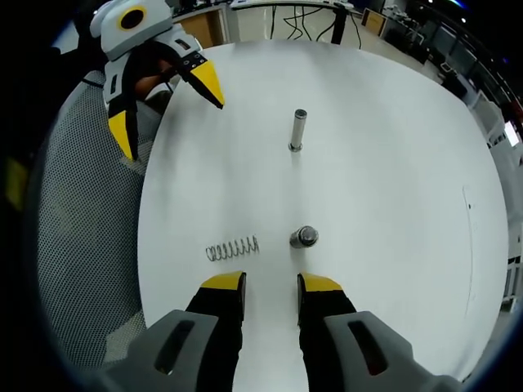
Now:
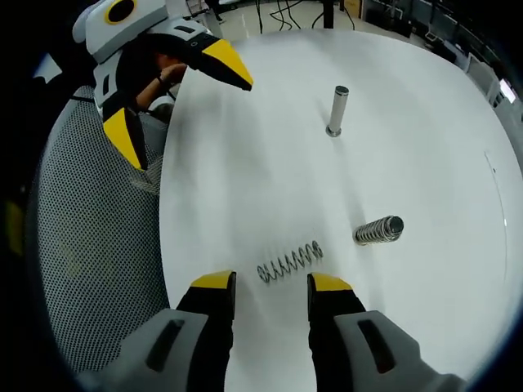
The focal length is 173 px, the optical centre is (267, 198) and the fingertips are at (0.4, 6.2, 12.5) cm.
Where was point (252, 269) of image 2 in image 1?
[203, 249]
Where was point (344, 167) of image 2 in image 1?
[295, 180]
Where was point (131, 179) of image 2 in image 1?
[123, 160]
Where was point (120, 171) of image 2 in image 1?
[115, 152]
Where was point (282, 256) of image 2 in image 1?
[227, 242]
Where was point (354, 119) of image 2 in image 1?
[319, 137]
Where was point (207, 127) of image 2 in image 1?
[192, 125]
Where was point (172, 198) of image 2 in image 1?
[154, 183]
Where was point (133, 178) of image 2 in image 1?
[125, 160]
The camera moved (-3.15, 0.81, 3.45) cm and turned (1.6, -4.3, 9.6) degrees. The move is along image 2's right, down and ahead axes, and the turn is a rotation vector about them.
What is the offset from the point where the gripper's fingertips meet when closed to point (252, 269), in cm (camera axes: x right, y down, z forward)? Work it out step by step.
Same point in image 1: (203, 249)
Lens distortion: too large to triangulate
Estimated depth ≈ 13.9 cm
Right of the camera ≈ -1.4 cm
Down from the camera ≈ 6.0 cm
Offset = (right, down, depth) - fingertips = (-1.4, 6.0, 13.9) - (0.4, 6.2, 12.5) = (-1.8, -0.2, 1.4) cm
Between the fingers? maybe
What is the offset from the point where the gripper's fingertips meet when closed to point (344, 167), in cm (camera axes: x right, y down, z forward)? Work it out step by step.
Same point in image 1: (295, 180)
Lens distortion: too large to triangulate
Estimated depth ≈ 15.3 cm
Right of the camera ≈ 7.3 cm
Down from the camera ≈ -3.0 cm
Offset = (right, down, depth) - fingertips = (7.3, -3.0, 15.3) - (0.4, 6.2, 12.5) = (6.9, -9.2, 2.8) cm
Between the fingers? no
